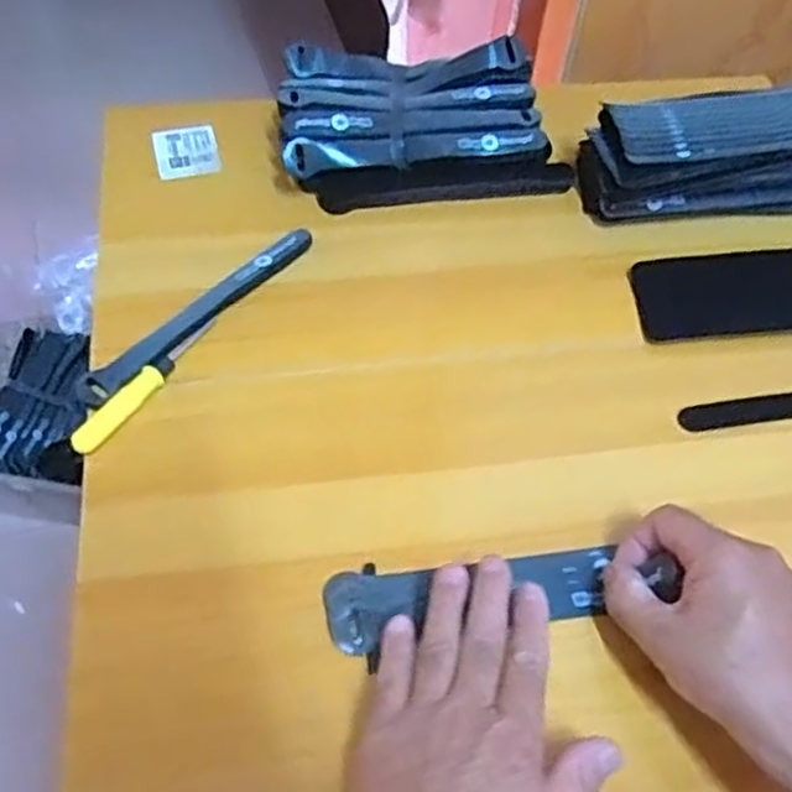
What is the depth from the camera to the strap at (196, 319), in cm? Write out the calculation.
Opposite edges: (83, 402), (312, 240)
Physical size across the line of sight ≈ 19.1 cm
Size in the image = sqrt((312 - 83)^2 + (402 - 240)^2) = 281 px
Focal length ≈ 830 px
Distance = focal length * physical size / size in the image = 830 * 19.1 / 281 = 56.4 cm
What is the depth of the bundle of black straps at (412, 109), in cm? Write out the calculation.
Opposite edges: (279, 118), (534, 88)
Physical size across the line of sight ≈ 20.5 cm
Size in the image = sqrt((534 - 279)^2 + (118 - 88)^2) = 257 px
Distance = focal length * physical size / size in the image = 830 * 20.5 / 257 = 66.2 cm
